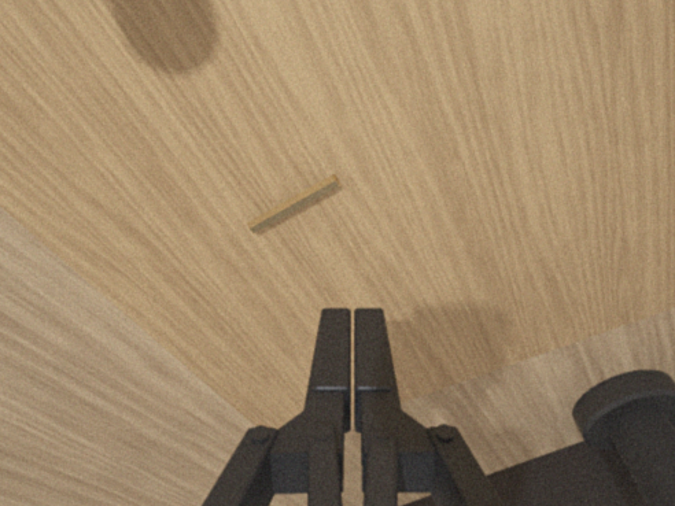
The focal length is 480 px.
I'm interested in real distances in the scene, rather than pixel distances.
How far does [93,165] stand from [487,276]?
0.231m

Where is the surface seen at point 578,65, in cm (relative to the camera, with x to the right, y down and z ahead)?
(11.4, -8.9, 22.4)

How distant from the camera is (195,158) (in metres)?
0.240

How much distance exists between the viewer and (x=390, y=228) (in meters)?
0.276

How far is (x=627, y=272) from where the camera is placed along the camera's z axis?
0.314 metres

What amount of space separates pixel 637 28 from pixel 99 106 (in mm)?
246

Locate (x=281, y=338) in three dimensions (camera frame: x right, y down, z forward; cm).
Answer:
(-3.7, 5.7, 32.8)

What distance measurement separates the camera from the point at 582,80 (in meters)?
0.228

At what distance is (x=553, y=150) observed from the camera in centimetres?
25.2

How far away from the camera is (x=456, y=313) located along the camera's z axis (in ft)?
1.070

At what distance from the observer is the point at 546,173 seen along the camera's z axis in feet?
0.855

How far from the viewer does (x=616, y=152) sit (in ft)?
0.838

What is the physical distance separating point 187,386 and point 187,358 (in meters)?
0.035

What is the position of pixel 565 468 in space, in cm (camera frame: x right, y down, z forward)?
(27.3, 25.7, 56.7)

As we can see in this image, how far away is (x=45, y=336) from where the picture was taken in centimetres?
31.4

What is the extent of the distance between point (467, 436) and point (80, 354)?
0.323 meters
